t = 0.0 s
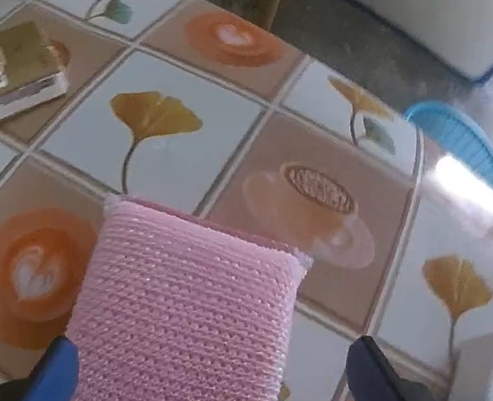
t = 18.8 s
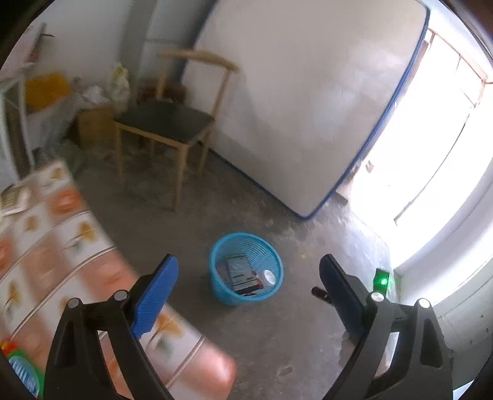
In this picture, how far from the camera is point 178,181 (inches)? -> 30.0
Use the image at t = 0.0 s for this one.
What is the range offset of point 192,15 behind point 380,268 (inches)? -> 2.6
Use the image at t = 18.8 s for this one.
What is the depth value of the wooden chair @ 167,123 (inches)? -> 26.2
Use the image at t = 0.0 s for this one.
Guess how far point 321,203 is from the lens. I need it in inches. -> 8.3
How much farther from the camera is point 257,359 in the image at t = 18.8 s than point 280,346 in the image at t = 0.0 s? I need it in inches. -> 15.9
